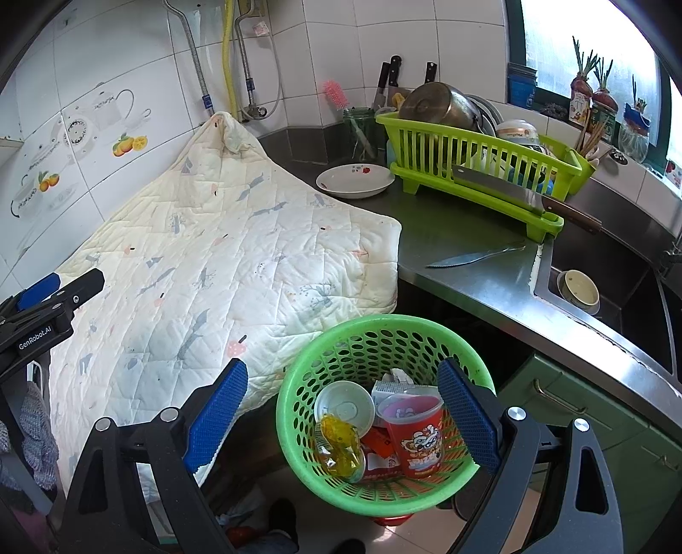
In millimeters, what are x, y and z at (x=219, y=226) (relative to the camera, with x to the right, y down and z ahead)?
(-270, -142, 534)

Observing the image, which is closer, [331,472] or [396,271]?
[331,472]

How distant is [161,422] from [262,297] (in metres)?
0.31

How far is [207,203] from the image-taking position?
55.4 cm

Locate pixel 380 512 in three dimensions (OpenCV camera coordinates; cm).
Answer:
(4.1, 22.8, 19.4)

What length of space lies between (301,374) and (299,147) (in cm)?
72.6

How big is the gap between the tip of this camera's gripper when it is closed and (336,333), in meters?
0.23

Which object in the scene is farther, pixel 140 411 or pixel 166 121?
pixel 166 121

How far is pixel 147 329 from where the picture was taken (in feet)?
1.14

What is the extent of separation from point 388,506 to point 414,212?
1.621ft

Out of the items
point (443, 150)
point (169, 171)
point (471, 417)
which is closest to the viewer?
point (471, 417)

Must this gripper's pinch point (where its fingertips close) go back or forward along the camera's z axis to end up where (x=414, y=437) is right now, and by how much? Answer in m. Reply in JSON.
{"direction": "forward", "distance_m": 0.138}

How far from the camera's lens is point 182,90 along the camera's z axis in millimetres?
444

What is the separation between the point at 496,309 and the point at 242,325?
0.35 meters

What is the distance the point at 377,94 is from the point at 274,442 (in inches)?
49.10

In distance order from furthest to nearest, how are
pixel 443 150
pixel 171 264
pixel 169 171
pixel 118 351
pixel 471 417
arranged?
pixel 169 171
pixel 171 264
pixel 443 150
pixel 118 351
pixel 471 417

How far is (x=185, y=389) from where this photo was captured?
0.900 feet

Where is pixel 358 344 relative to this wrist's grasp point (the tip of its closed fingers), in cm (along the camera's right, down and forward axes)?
(2.6, 4.6, 26.1)

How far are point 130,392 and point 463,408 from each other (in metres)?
0.41

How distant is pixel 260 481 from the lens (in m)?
0.77

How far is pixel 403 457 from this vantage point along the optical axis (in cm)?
27.9

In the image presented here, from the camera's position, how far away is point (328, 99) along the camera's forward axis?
2.089 ft

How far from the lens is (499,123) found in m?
0.45

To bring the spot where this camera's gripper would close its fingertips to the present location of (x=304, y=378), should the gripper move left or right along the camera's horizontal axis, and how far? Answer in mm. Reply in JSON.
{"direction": "left", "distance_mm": 49}

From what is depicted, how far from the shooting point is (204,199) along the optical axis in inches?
21.44

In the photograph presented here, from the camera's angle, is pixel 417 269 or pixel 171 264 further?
pixel 171 264

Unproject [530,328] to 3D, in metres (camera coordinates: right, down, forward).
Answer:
(0.261, 0.053, 0.289)
